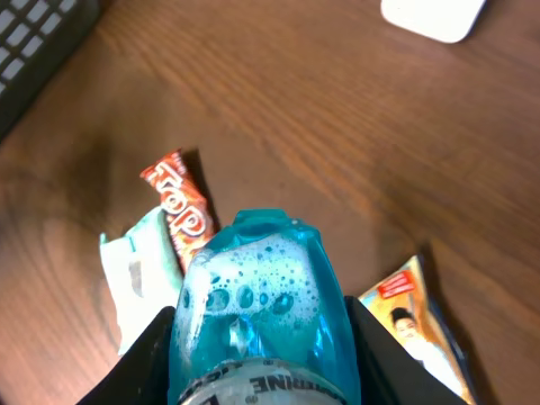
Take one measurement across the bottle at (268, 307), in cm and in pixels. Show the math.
Physical size ≈ 3.7 cm
Edge pixels: (178, 307), (344, 307)
Size in pixels = 344 - 178 = 166 px
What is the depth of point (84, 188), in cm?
42.9
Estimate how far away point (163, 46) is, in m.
0.451
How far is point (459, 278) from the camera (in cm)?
30.9
